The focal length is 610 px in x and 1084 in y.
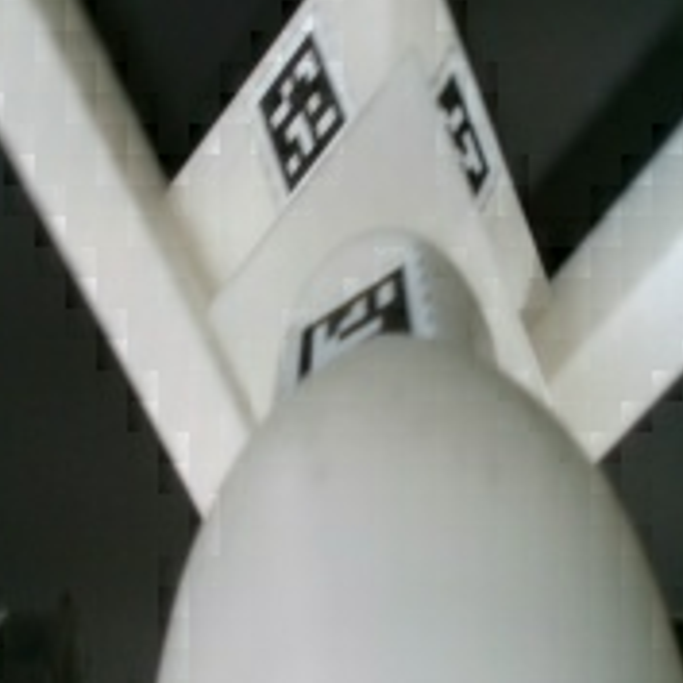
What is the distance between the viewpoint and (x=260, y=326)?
0.445ft

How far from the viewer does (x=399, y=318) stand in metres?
0.086

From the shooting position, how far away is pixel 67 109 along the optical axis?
15.5cm

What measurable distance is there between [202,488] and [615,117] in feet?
0.467

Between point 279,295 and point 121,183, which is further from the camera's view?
point 121,183

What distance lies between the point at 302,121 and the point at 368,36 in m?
0.022

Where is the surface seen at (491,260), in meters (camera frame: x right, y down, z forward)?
(0.033, -0.010, 0.135)

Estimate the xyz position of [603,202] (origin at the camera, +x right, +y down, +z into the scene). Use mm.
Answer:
(84, -25, 199)

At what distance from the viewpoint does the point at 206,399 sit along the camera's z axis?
0.173 meters

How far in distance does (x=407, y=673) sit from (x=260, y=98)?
0.140 metres

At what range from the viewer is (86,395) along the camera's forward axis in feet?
0.668

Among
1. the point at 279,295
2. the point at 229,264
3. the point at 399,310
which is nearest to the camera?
the point at 399,310

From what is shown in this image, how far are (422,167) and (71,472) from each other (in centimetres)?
14.4

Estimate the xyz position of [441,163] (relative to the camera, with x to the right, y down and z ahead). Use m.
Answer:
(0.021, -0.021, 0.130)

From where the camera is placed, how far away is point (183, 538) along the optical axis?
21.6cm

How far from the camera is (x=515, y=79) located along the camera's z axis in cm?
19.0

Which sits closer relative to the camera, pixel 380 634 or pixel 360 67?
pixel 380 634

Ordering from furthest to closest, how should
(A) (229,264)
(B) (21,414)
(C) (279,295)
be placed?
(B) (21,414), (A) (229,264), (C) (279,295)

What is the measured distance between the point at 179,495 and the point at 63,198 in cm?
7.6

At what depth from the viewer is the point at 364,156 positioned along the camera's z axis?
12.9 cm

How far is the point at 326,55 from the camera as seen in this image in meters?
0.172

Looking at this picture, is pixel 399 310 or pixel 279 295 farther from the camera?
pixel 279 295

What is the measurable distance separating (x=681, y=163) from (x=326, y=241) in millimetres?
118
